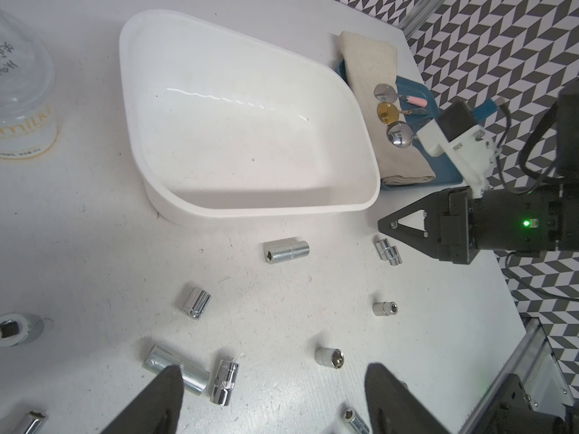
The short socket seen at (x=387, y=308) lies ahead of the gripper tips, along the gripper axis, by 0.155 m.
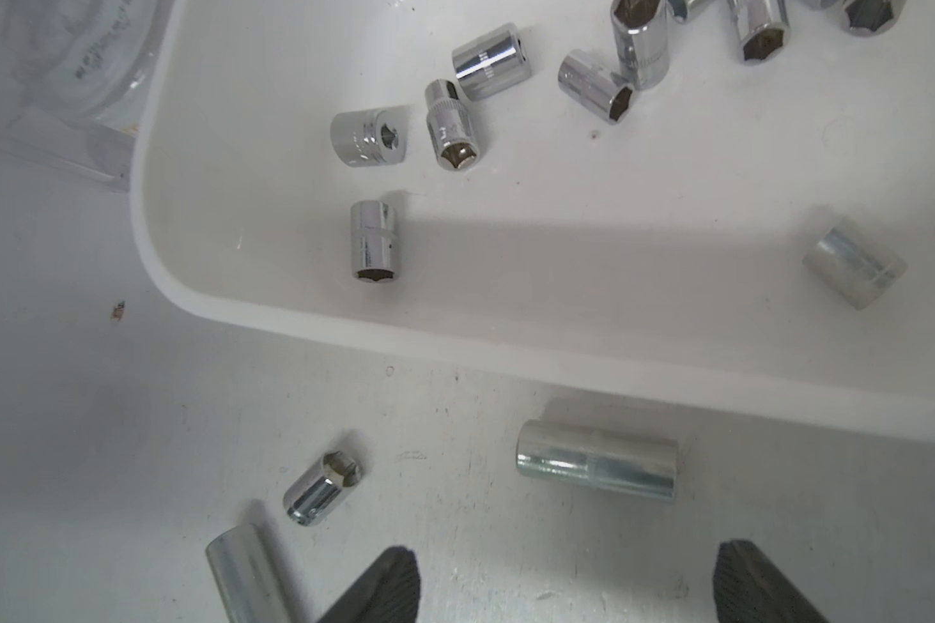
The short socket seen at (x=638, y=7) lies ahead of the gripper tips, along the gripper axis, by 0.100 m.
